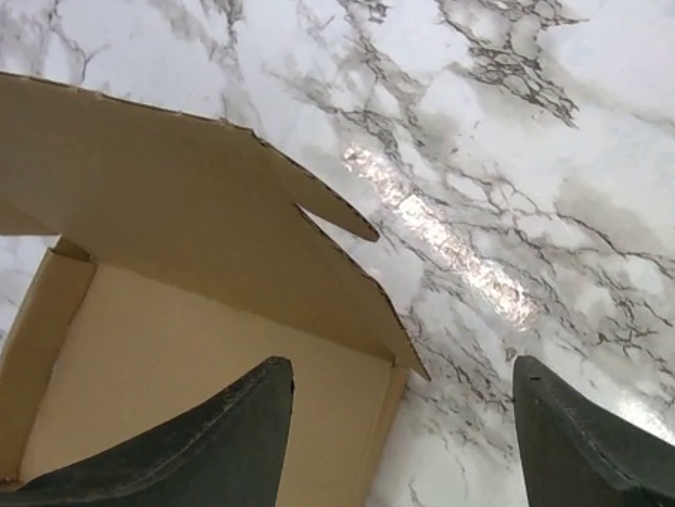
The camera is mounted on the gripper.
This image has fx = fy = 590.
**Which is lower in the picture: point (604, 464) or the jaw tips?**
point (604, 464)

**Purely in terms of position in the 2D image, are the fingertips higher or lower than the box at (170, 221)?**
lower

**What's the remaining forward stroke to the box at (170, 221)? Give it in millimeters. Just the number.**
64

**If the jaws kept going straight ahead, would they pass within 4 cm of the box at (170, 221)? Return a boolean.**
false

